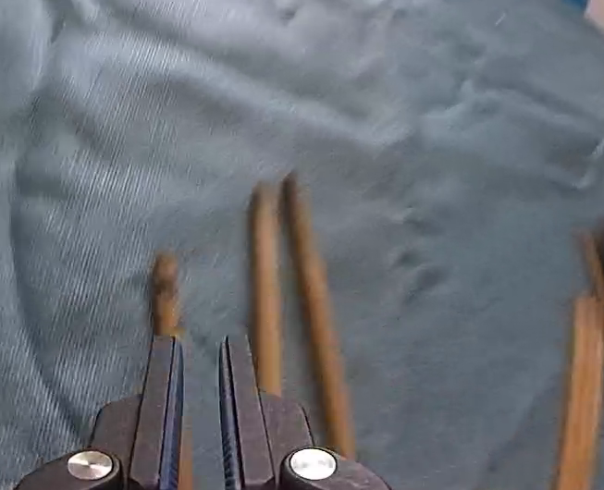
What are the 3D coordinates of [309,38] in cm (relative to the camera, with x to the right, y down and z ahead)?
(0.6, -10.6, 28.0)

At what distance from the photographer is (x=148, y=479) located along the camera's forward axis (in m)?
0.078

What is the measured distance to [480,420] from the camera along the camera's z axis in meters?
0.231

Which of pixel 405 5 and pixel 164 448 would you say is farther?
pixel 405 5

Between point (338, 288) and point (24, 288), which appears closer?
point (24, 288)

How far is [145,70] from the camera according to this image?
0.220m

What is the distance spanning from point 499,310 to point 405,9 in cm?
19.8

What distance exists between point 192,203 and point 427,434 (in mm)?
128

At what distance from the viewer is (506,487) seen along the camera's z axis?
0.732ft

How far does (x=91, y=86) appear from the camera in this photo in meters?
0.203

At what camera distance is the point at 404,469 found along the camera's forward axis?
7.97 inches

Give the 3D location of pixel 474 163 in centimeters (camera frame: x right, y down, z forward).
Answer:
(9.7, -4.3, 30.3)

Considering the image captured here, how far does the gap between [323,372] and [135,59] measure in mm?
145

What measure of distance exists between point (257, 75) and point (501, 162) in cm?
15.6

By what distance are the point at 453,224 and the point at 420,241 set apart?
0.029m

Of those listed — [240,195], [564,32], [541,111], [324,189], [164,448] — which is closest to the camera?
[164,448]

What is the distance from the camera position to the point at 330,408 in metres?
0.195

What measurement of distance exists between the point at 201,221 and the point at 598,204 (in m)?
0.294

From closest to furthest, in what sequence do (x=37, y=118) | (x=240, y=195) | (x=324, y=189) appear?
1. (x=37, y=118)
2. (x=240, y=195)
3. (x=324, y=189)

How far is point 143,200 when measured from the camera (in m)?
0.195

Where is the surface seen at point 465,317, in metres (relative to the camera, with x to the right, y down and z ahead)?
(0.075, 0.033, 0.250)

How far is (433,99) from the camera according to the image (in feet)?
1.017

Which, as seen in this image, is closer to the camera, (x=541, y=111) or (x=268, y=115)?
(x=268, y=115)
